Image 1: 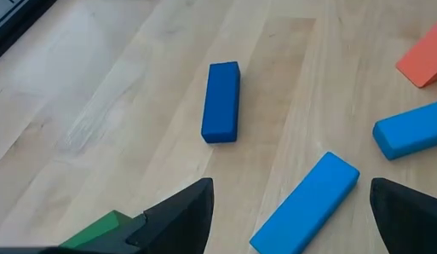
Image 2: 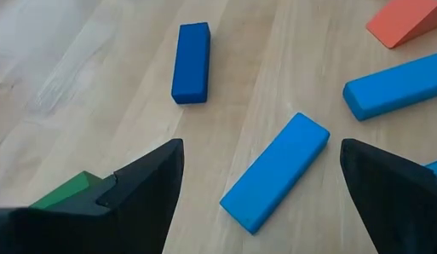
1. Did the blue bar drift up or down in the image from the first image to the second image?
up
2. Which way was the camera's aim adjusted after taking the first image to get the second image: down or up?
down
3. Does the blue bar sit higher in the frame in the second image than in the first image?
yes
